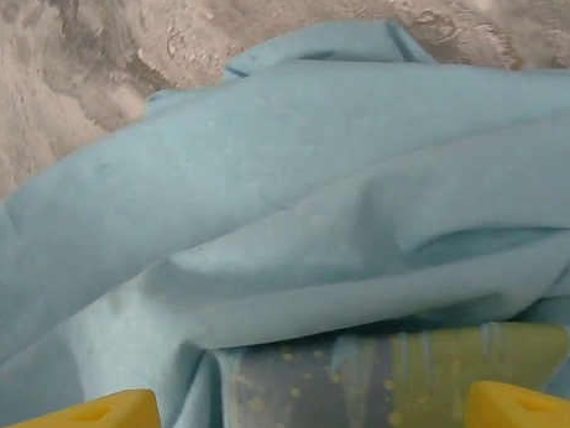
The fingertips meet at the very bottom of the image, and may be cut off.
The left/right gap between the gripper fingers and the cloth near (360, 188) measures 1.5 cm right.
Measured along the approach axis, the fingertips are short of the cloth by 5.8 cm.
